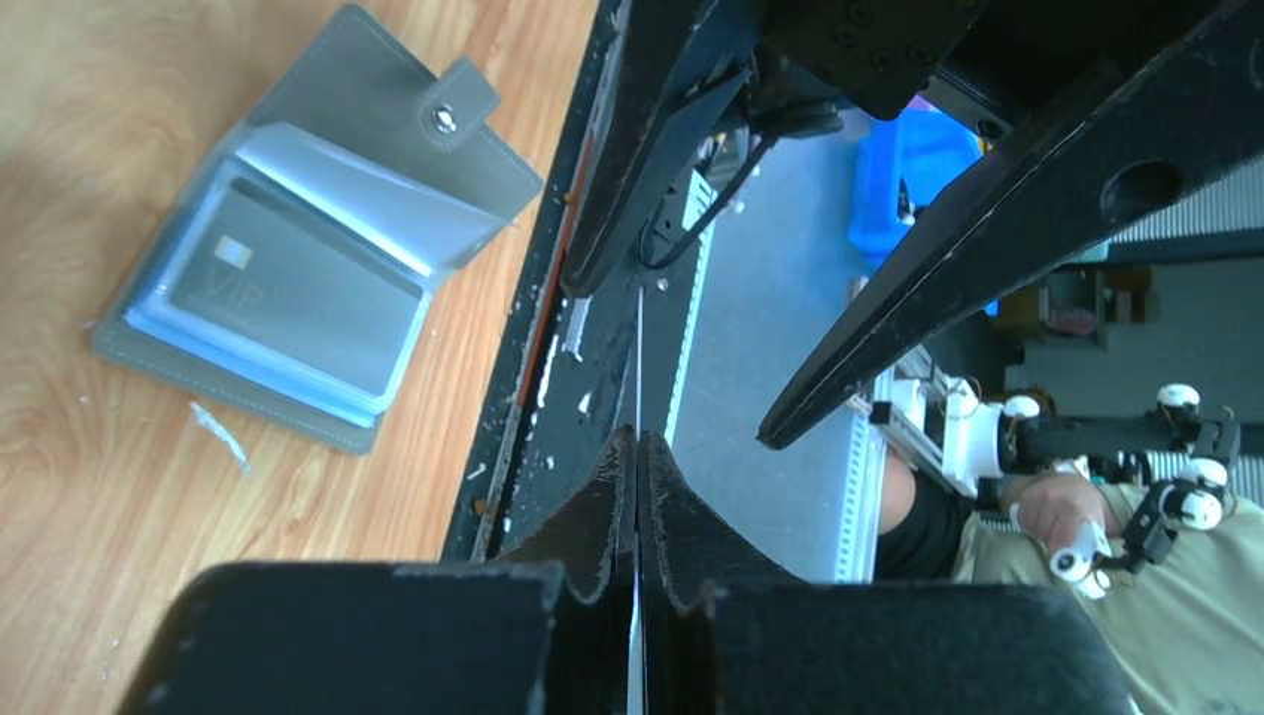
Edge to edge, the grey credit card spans eighty-seven millimetres.
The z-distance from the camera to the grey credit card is two hundred forty-three millimetres.
